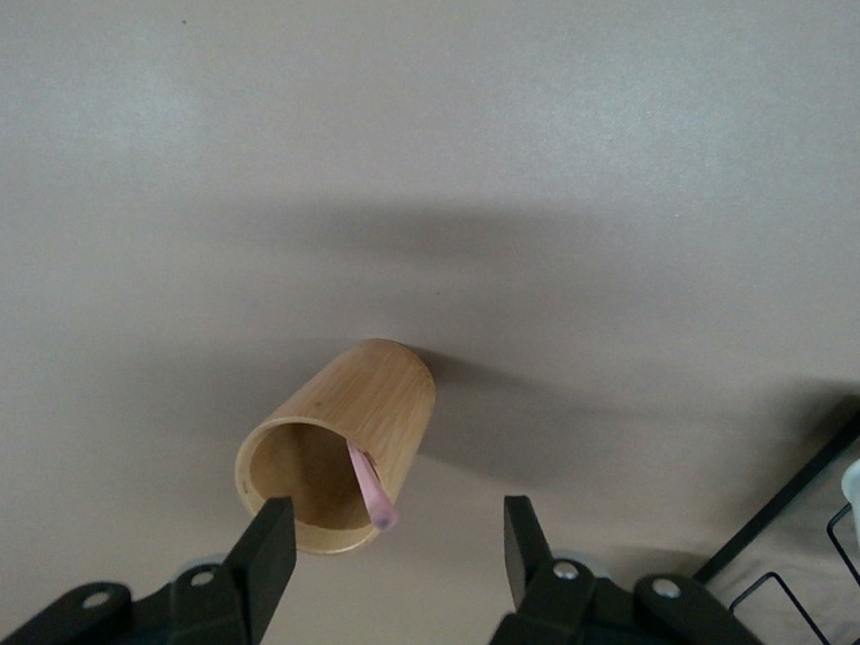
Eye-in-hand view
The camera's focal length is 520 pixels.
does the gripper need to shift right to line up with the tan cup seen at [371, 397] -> no
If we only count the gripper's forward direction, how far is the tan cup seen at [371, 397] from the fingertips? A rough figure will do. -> about 13 cm
